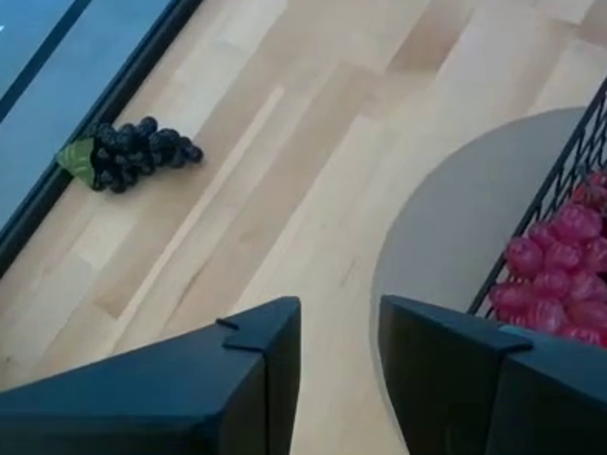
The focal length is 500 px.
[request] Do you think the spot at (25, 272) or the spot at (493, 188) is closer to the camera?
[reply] The spot at (493, 188)
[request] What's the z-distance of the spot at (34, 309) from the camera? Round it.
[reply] 50 cm
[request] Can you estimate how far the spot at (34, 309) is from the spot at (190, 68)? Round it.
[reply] 30 cm
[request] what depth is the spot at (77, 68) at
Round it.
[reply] 176 cm
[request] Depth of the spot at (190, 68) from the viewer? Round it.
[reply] 56 cm
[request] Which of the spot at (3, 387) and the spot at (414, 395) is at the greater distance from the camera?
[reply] The spot at (3, 387)
